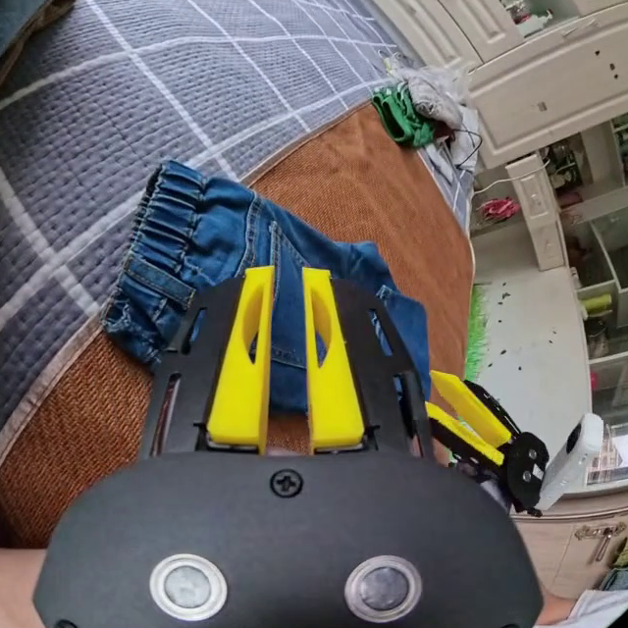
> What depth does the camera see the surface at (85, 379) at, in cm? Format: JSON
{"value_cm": 19.8}
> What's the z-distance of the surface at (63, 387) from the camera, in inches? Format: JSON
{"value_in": 7.1}
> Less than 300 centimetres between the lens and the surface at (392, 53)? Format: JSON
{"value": true}
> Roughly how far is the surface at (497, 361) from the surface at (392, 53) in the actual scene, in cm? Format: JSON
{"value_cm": 240.7}
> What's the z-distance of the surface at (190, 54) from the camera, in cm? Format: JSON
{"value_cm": 31.1}
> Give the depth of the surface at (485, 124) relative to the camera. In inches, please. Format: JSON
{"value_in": 55.5}
